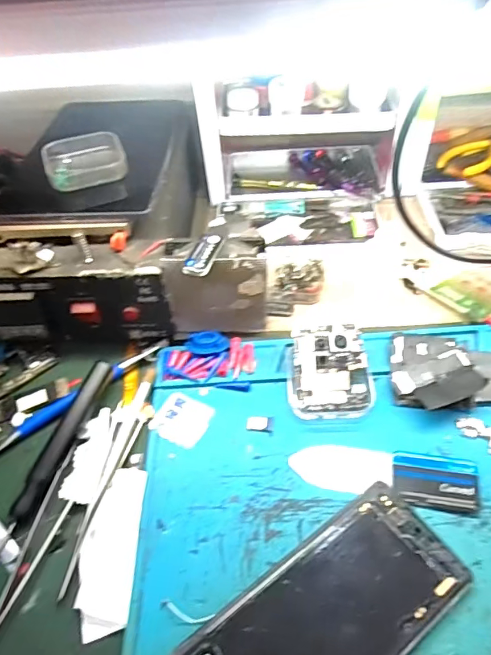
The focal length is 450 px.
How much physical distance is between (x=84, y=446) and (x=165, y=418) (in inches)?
2.42

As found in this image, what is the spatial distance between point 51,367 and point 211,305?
0.148 m

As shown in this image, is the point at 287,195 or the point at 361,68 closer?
the point at 361,68

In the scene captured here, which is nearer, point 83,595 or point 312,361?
point 83,595

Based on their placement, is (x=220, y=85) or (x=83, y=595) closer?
(x=83, y=595)

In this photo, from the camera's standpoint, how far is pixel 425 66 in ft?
1.394

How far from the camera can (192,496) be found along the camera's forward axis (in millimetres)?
306

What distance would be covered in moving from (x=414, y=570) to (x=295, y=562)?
2.72 inches

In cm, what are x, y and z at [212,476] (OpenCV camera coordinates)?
(-2.3, 10.4, 31.4)

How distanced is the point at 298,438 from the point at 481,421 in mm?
132

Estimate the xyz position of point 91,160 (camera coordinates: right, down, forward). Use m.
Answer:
(-0.136, -0.147, 0.397)

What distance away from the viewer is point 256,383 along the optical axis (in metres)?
0.361

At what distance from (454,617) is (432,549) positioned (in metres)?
0.035

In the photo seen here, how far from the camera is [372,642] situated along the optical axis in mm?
240

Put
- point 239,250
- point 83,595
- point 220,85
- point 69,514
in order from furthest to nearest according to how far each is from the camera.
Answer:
1. point 220,85
2. point 239,250
3. point 69,514
4. point 83,595

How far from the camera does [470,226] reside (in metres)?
0.476

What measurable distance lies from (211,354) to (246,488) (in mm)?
114

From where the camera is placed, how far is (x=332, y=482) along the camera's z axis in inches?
12.03

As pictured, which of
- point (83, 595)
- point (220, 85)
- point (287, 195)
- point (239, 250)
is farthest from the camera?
point (287, 195)

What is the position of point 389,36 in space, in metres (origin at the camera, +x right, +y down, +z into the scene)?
(0.135, -0.274, 0.422)

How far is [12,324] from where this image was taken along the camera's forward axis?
36.9 centimetres

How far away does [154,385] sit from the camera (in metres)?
0.363

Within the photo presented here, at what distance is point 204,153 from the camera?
1.569 feet
